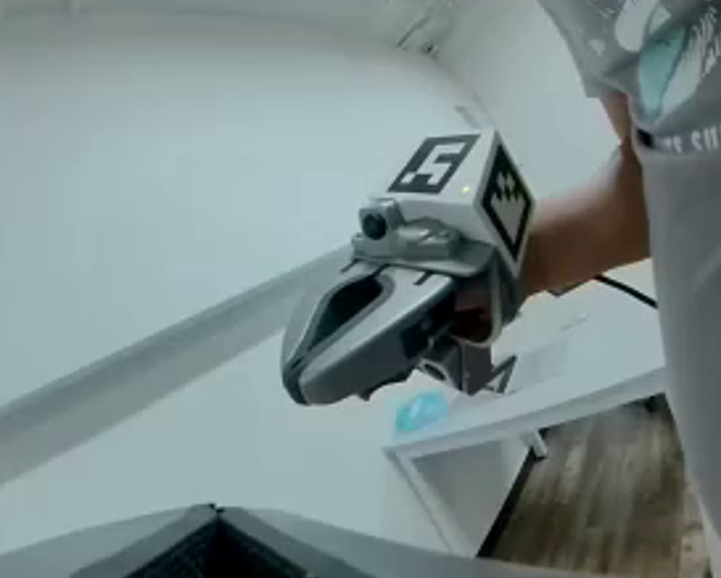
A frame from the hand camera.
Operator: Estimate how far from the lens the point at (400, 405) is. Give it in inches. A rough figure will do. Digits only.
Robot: 58
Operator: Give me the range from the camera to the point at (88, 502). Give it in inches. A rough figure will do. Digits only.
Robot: 25
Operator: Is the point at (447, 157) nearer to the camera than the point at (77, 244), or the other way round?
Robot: point at (447, 157)
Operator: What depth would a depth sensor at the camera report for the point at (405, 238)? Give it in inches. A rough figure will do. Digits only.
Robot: 10
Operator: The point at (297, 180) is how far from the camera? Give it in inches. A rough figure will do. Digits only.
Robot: 59
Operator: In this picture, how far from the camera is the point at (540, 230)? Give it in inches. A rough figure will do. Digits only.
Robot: 12
